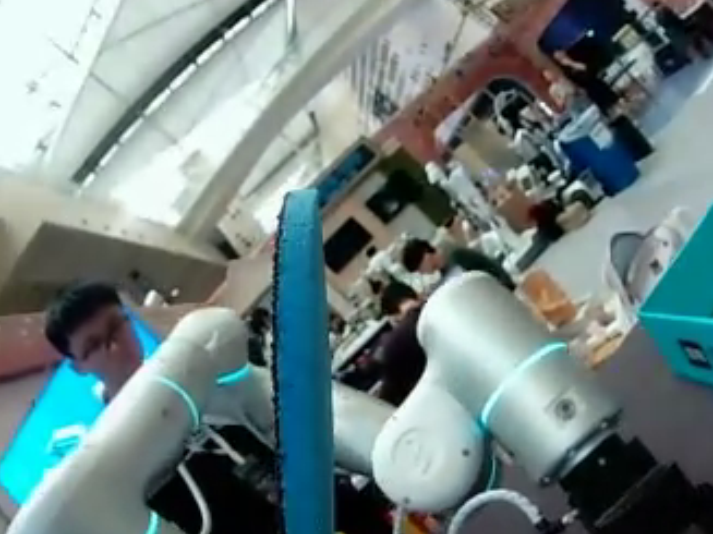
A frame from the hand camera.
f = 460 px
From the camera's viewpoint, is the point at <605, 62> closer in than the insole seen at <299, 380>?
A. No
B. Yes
A
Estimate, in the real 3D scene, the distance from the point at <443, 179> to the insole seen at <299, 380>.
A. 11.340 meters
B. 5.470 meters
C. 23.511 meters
B
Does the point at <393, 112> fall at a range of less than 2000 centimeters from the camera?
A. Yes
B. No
A
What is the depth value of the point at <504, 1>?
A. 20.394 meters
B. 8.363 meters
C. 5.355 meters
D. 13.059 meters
C
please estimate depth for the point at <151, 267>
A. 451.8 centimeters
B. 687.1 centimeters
B
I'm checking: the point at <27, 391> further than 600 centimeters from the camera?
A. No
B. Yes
A
